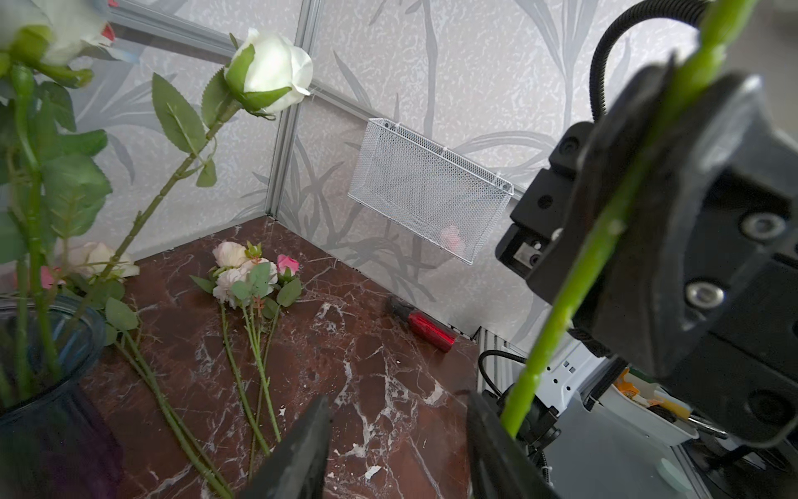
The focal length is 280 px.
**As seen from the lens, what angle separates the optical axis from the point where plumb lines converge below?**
About 63 deg.

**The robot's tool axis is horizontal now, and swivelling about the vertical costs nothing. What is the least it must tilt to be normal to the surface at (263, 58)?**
About 31 deg.

